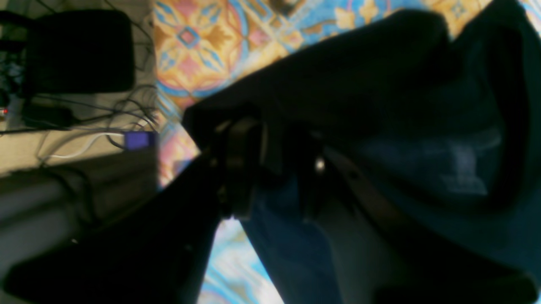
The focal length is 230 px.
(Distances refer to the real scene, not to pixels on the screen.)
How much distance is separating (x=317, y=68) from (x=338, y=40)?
0.026 meters

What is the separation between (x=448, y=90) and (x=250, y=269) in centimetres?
19.9

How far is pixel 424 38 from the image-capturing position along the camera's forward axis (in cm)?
15.8

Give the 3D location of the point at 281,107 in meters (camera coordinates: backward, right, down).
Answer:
(-0.160, 0.007, -0.031)

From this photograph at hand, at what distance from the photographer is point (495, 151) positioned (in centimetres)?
15.3

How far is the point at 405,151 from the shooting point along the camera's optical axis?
15.8 cm

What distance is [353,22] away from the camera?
0.532 ft

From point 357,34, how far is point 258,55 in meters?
0.071

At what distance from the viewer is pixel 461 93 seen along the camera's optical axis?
0.153 meters

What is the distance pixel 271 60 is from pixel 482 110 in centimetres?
14.6

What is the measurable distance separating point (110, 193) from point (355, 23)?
235 mm

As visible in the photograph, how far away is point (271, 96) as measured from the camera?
161mm

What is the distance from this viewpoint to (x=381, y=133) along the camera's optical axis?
158 millimetres

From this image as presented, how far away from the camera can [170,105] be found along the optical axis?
6.88 inches

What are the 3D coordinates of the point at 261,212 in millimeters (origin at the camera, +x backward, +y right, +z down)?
(-186, -7, 48)

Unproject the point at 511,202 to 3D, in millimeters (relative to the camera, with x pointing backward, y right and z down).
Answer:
(-154, 163, 34)

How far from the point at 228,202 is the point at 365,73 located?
0.407ft

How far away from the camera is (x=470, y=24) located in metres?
0.158
